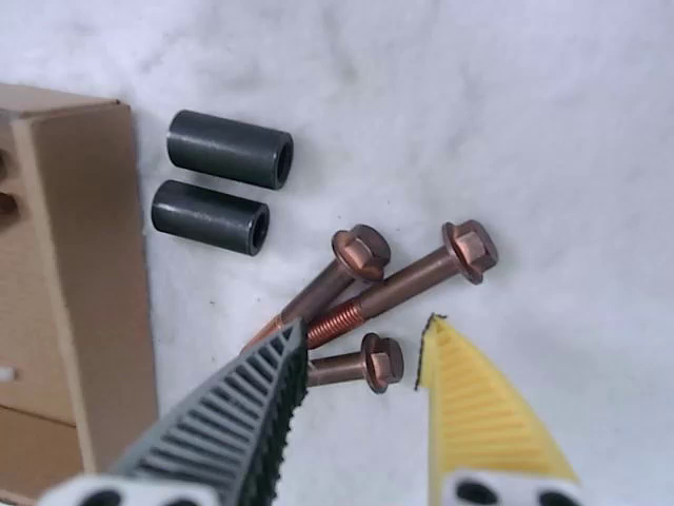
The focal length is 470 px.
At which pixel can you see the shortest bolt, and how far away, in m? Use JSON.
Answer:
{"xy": [353, 367], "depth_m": 0.182}

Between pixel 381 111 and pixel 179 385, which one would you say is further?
pixel 179 385

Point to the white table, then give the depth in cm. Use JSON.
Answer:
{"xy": [547, 127], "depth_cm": 14.3}

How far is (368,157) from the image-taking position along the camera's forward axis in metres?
0.159

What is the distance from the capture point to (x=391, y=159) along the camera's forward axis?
0.515ft

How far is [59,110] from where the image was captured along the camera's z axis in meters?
0.142

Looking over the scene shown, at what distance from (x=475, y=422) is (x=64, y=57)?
0.175 m

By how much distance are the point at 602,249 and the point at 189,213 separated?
139mm

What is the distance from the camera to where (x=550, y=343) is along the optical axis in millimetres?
173

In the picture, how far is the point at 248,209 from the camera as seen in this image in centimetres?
16.4

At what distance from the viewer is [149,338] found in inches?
8.34

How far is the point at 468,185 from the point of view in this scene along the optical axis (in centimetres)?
15.6

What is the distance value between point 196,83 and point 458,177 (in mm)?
93

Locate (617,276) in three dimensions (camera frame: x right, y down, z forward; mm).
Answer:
(93, 8, 159)

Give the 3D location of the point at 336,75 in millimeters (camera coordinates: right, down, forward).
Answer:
(0, -55, 150)

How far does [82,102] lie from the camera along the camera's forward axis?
15.4cm

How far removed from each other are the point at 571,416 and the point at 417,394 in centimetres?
5.8

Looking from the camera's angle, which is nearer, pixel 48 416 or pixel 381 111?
pixel 381 111

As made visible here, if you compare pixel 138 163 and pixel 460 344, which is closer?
pixel 460 344
